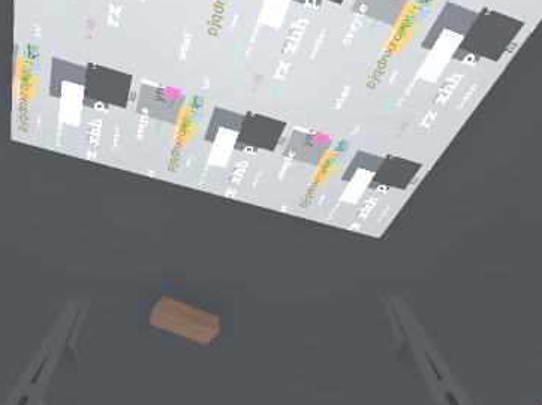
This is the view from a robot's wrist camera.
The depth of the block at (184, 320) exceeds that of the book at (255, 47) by 147 mm.
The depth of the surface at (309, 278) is 339 mm.
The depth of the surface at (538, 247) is 328 mm.
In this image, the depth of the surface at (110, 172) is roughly 267 mm.
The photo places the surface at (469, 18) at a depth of 195 mm.
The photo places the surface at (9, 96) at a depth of 231 mm.
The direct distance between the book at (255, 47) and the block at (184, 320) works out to 229 mm.
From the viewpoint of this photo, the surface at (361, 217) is 267 mm away.
